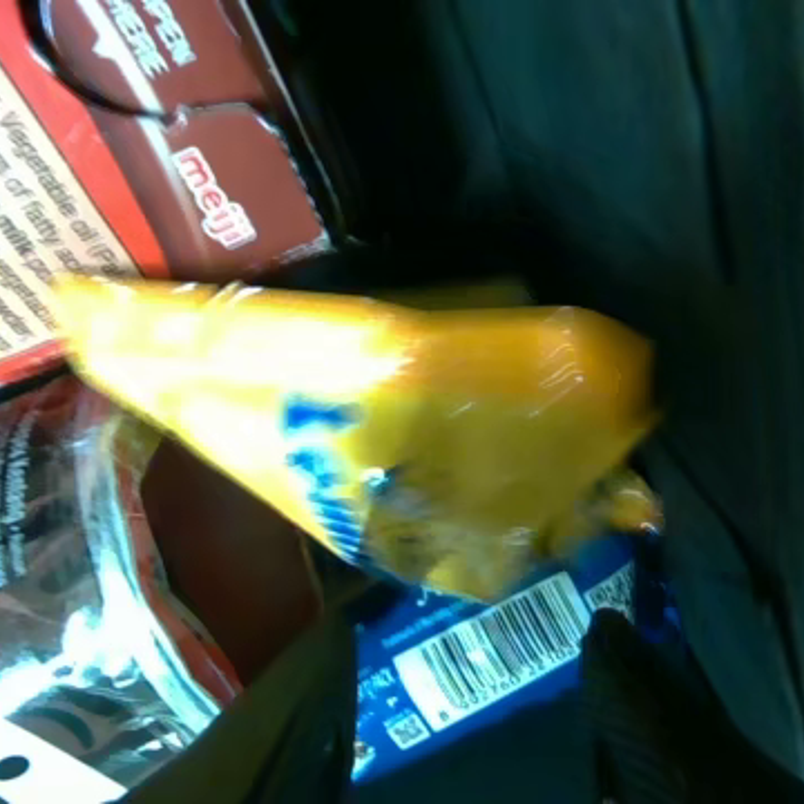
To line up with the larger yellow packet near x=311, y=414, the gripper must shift left.
